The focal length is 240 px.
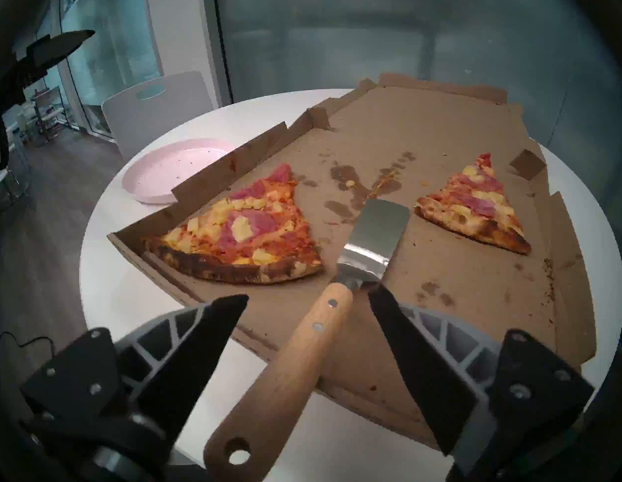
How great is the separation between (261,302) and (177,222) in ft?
0.50

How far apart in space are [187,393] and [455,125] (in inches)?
23.91

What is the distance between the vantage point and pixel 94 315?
0.20 m

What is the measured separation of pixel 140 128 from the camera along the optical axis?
823mm

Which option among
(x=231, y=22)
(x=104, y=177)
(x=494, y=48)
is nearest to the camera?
(x=494, y=48)

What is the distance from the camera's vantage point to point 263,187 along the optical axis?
1.027 feet

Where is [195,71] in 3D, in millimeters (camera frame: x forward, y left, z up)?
(903, 491, 721)

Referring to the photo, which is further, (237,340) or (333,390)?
(237,340)

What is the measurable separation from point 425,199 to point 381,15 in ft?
2.54

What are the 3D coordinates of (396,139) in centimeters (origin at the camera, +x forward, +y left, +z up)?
(43.2, -15.9, 18.9)

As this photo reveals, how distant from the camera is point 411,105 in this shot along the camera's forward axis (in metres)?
0.57

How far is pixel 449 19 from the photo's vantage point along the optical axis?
548 mm

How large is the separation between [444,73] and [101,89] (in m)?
3.33

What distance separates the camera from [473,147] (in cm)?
40.3

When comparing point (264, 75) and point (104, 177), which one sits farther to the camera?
point (104, 177)

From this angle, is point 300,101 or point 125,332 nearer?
point 125,332

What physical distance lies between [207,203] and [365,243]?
21.1cm

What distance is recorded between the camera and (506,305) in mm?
192

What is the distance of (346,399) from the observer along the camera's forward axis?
114 mm

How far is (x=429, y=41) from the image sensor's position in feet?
2.05

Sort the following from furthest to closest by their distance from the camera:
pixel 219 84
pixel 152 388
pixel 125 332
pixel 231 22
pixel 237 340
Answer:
pixel 219 84 > pixel 231 22 > pixel 125 332 > pixel 237 340 > pixel 152 388

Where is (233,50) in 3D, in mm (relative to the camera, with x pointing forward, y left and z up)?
(989, 359, 890)

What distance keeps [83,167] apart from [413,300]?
320.7 cm
